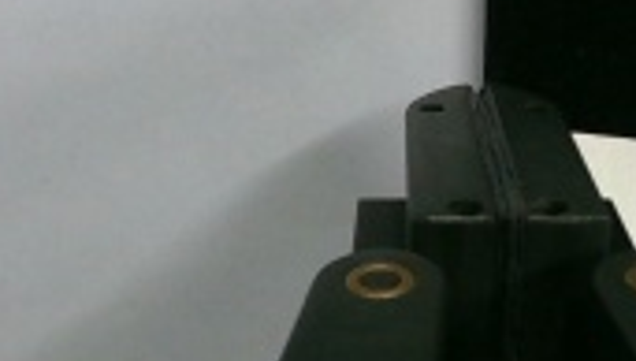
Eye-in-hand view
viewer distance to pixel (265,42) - 12 cm
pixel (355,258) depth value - 8 cm
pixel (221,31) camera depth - 12 cm
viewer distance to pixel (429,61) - 12 cm
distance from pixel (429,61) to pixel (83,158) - 5 cm
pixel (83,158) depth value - 12 cm
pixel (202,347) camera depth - 11 cm
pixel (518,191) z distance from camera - 8 cm
